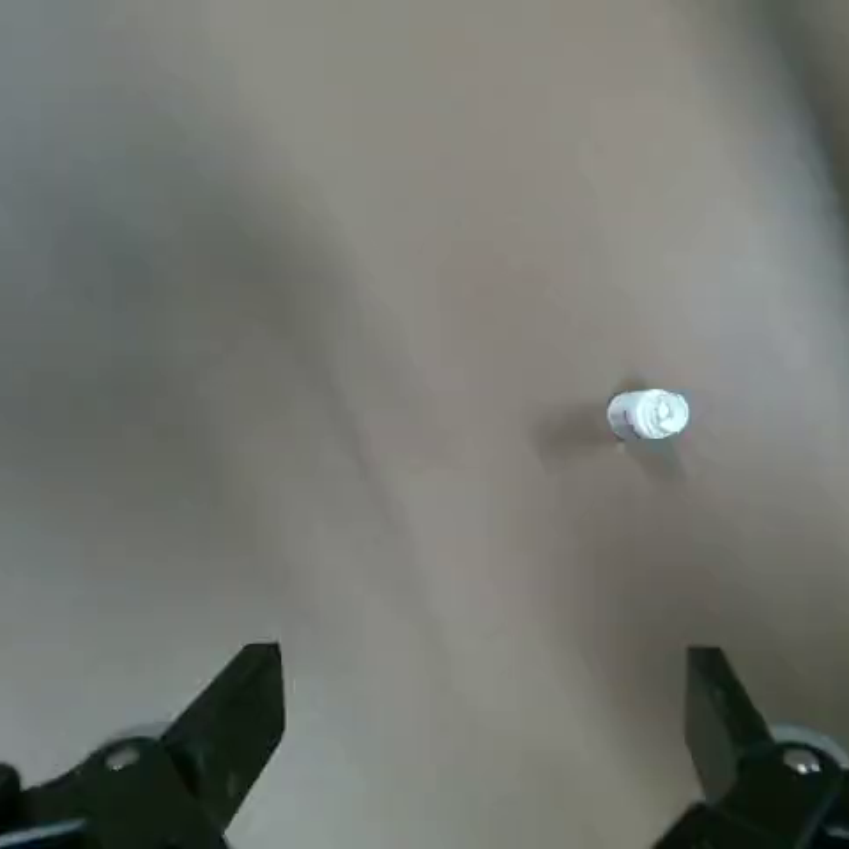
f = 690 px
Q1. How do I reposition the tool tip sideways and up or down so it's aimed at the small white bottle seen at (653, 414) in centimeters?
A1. 8.7cm right, then 2.6cm up

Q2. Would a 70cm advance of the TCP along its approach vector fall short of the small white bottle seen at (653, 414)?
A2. no

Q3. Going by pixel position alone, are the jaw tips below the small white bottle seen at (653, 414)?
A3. yes

